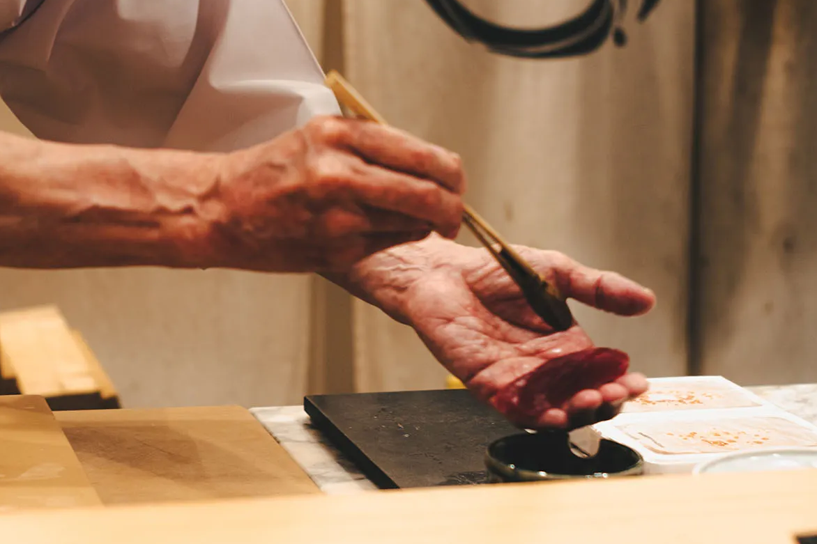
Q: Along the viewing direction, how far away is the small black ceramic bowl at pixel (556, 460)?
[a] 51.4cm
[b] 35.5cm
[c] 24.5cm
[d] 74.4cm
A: d
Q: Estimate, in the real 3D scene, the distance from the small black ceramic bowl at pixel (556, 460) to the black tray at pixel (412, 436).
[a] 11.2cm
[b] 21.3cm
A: a
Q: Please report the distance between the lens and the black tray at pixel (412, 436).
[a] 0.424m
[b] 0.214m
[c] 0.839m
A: c
